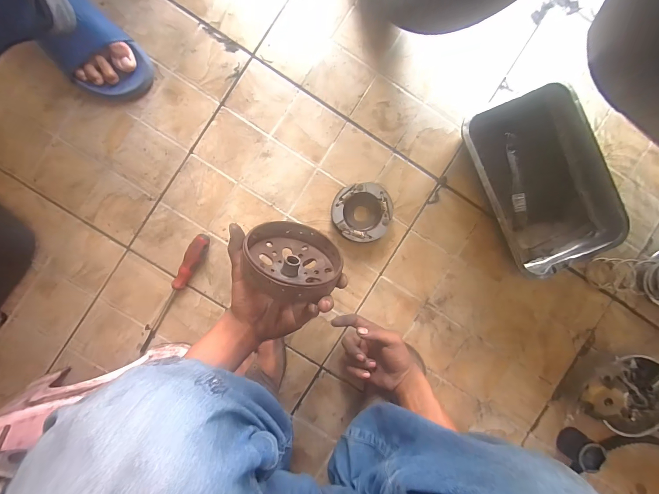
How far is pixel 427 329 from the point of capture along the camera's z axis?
21.79 inches

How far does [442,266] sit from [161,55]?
627 mm

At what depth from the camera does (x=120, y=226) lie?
1.706ft

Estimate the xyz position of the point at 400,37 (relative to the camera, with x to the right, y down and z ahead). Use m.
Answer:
(0.128, -0.380, 0.539)

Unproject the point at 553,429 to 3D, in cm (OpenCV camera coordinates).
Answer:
(42.4, 34.5, 56.3)

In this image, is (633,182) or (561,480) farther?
(633,182)

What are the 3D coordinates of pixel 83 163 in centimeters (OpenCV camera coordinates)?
(-42.6, -14.5, 51.5)

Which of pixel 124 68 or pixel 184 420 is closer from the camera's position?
pixel 184 420

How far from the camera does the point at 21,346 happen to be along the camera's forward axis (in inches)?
20.21

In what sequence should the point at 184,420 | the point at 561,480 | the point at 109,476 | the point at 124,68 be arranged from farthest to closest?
the point at 124,68 → the point at 561,480 → the point at 184,420 → the point at 109,476

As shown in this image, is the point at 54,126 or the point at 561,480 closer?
the point at 561,480

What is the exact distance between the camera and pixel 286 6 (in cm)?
53.0

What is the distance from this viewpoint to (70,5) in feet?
1.395

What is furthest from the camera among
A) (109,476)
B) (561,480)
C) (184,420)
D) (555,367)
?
(555,367)

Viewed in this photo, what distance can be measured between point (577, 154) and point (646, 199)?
177 millimetres

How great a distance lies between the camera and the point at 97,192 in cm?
51.6

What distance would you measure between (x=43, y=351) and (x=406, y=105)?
771mm

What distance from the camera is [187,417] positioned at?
155mm

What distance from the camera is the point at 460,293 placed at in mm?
554

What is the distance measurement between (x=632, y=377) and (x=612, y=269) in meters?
0.201

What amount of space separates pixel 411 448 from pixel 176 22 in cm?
73.2

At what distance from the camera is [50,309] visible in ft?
1.689

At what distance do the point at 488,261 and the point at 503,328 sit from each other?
12.8 cm
